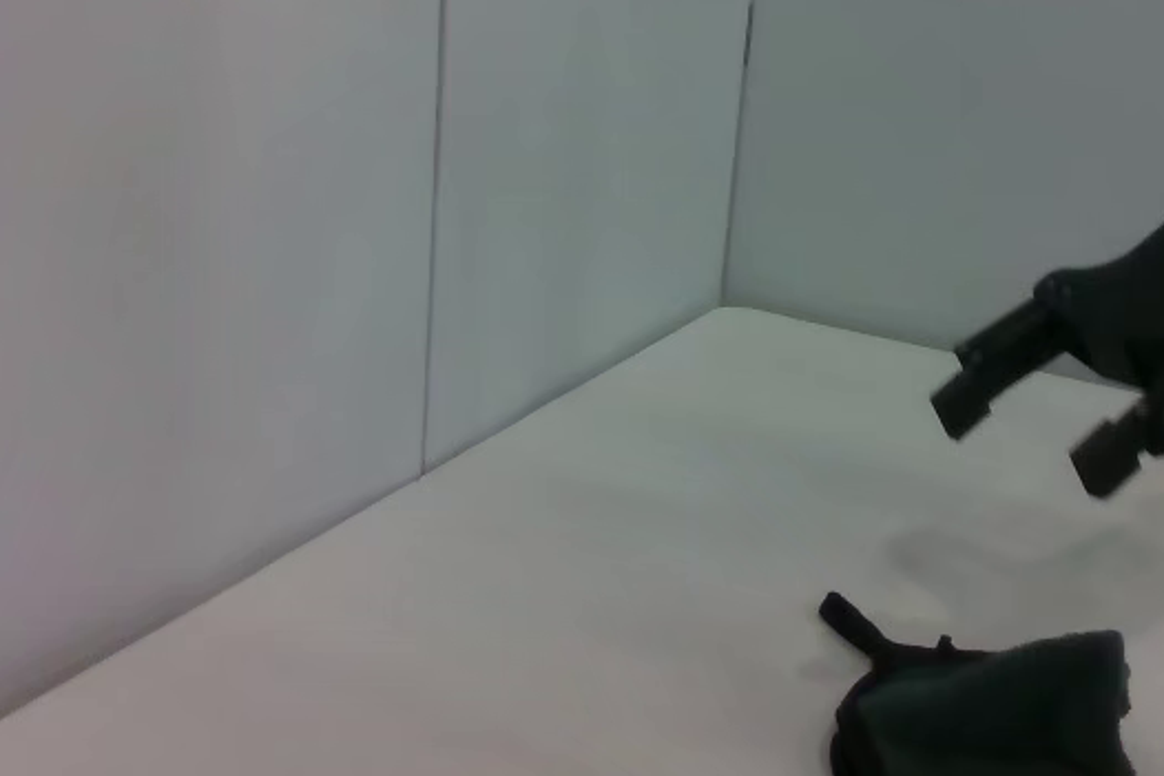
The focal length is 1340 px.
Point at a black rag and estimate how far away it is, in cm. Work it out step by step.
Pixel: (943, 717)
Endpoints: (848, 694), (1127, 694)
Size in the image = 1127 - 848 = 279 px
Real size ≈ 10.5 cm
Depth = focal length × real size / size in the image = 1340 × 10.5 / 279 = 50.4 cm
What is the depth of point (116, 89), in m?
0.475
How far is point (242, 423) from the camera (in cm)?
56.8
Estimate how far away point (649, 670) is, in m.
0.546
